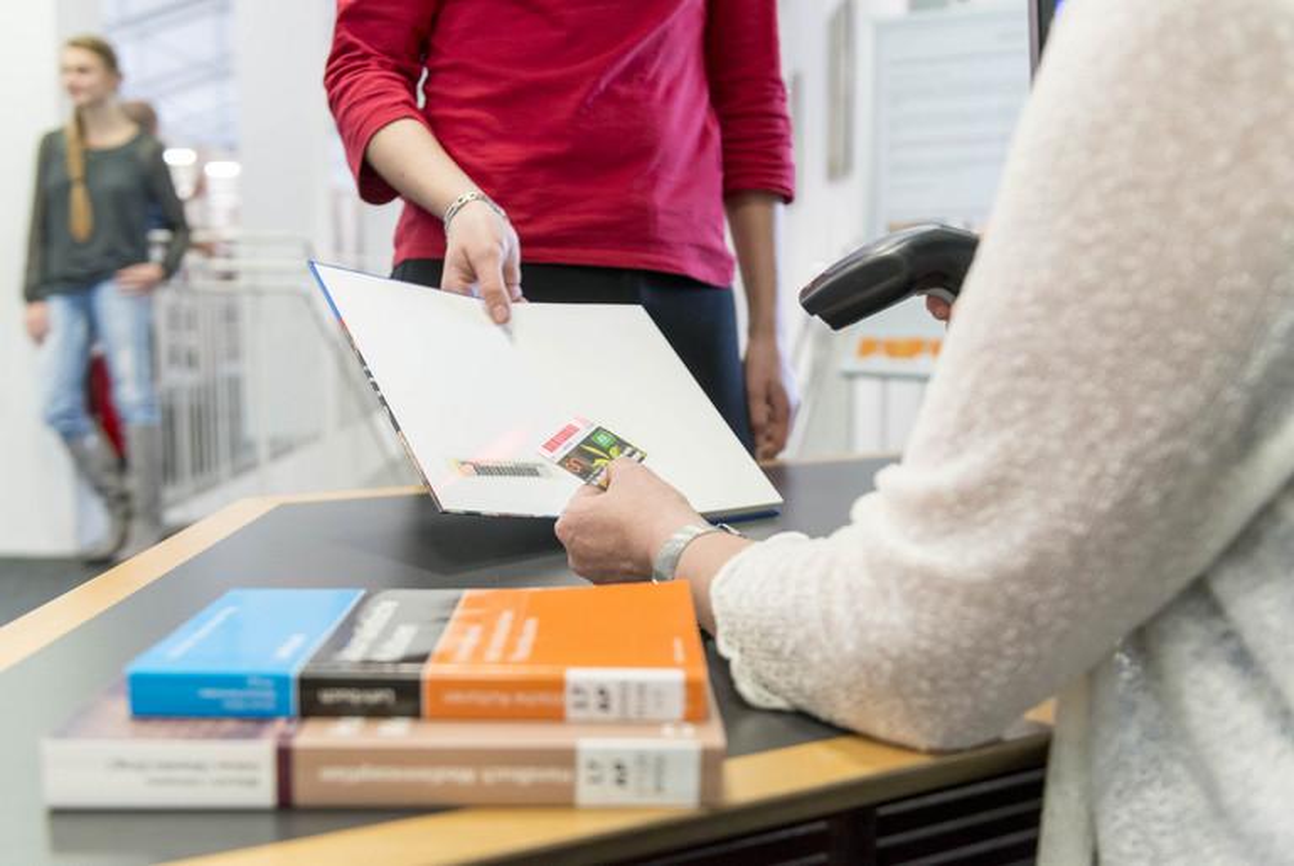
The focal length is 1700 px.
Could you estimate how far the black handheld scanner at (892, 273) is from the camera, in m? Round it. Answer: ~1.06 metres
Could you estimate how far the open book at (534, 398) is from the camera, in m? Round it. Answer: ~1.20 metres
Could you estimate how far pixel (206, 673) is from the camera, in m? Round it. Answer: ~0.78 metres
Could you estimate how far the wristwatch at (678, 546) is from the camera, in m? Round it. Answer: ~0.94 metres
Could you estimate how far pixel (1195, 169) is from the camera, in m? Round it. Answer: ~0.74 metres
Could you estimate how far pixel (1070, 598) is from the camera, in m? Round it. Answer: ~0.78 metres
